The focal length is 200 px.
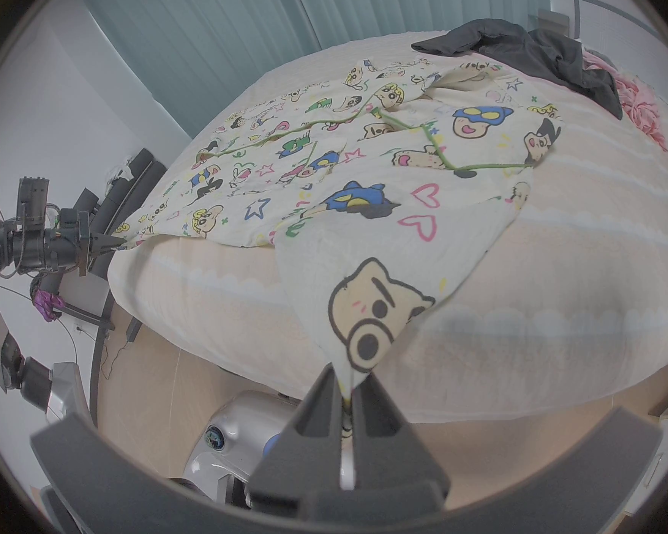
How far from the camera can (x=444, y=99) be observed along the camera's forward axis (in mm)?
165

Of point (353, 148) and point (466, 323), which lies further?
point (353, 148)

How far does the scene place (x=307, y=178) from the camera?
0.547ft

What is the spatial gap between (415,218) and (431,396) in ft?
0.329

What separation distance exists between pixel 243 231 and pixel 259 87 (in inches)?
35.42

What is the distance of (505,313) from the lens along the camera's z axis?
85 millimetres

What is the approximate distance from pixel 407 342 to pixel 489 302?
0.051 m

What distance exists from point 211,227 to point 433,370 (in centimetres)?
22.2

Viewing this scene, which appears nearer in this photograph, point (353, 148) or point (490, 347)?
point (490, 347)

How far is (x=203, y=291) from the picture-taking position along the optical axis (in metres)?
0.171

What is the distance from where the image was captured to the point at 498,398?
0.259 ft

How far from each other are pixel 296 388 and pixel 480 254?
0.150 m

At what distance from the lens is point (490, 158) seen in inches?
4.33

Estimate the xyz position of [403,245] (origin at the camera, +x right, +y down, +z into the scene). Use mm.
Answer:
(35, -10, 93)

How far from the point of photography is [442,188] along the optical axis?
114mm

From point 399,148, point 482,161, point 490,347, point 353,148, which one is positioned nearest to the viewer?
point 490,347

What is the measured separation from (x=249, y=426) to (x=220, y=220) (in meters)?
0.337

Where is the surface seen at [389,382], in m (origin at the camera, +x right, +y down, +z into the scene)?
(0.031, 0.066, 0.100)

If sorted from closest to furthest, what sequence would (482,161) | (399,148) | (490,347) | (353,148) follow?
(490,347) → (482,161) → (399,148) → (353,148)

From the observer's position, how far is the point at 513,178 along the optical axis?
3.98 inches

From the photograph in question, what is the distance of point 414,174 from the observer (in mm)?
126

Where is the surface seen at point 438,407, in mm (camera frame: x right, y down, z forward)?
(60, 83, 92)

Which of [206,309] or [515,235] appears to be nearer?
[515,235]
